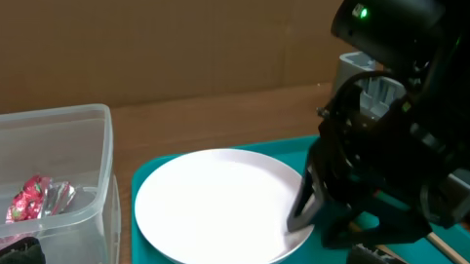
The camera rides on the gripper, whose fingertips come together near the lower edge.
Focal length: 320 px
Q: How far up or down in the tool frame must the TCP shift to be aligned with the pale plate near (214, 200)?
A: Down 0.139 meters
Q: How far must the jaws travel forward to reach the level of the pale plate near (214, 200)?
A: 0.218 meters
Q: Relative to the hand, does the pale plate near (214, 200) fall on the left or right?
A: Right
